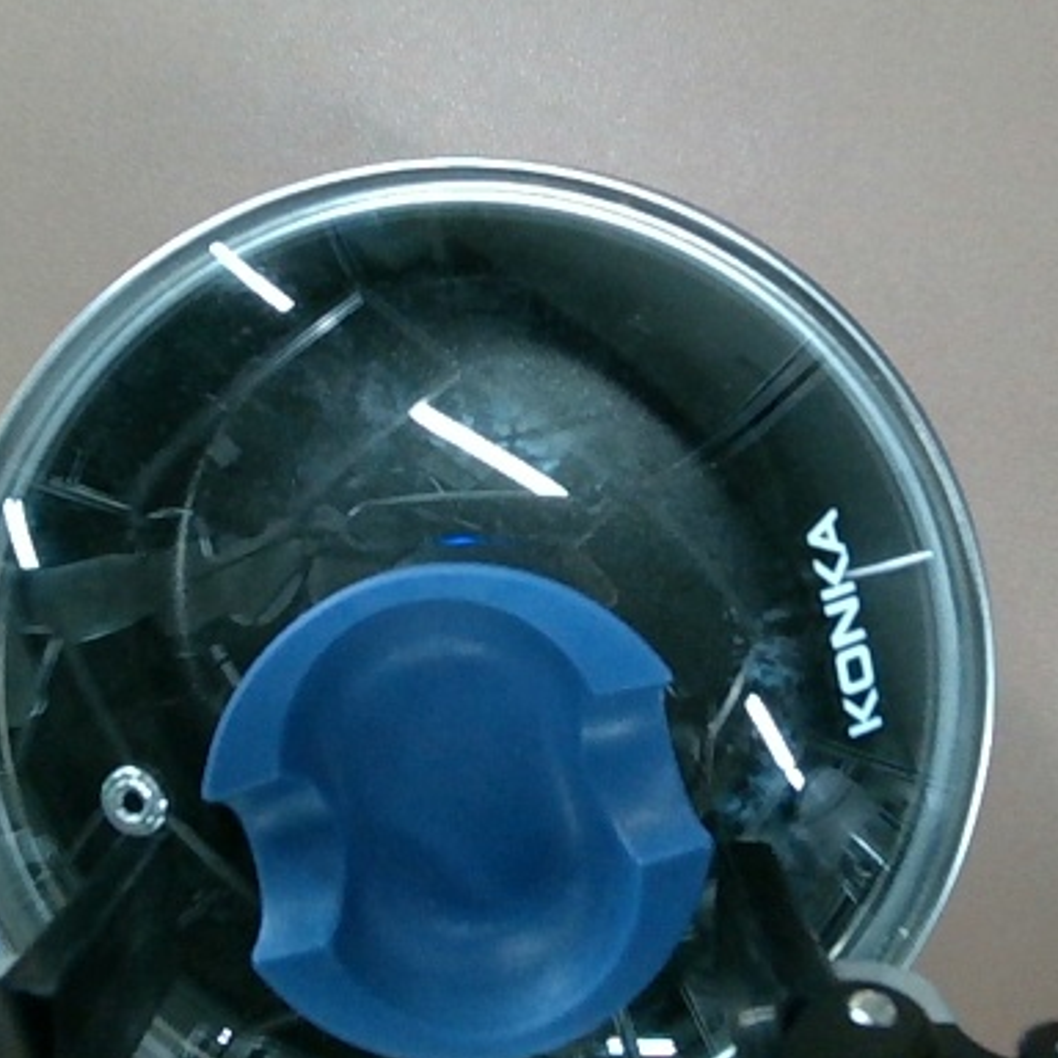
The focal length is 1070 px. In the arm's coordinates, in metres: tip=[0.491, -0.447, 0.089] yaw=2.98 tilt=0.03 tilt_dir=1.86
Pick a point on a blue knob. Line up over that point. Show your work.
Blue knob: pixel (442, 761)
Going straight down, the gripper lands at: (448, 873)
Offset right in the image ~ 0.001 m
Offset up in the image ~ 0.029 m
Image right, in the arm's axes = (cos(yaw), sin(yaw)) = (cos(2.98), sin(2.98)) = (-0.987, 0.161)
Image up, in the arm's axes = (-sin(yaw), cos(yaw)) = (-0.161, -0.987)
Move = offset right * image right + offset up * image up = 0.001 * (-0.987, 0.161) + 0.029 * (-0.161, -0.987) = (-0.006, -0.028) m
New position = tip + move = (0.491, -0.447) + (-0.006, -0.028) = (0.485, -0.475) m
Distance to move = sqrt((-0.006)**2 + (-0.028)**2) = 0.029 m
Lined up already (within 0.02 m)? 0.029 >= 0.02, so no
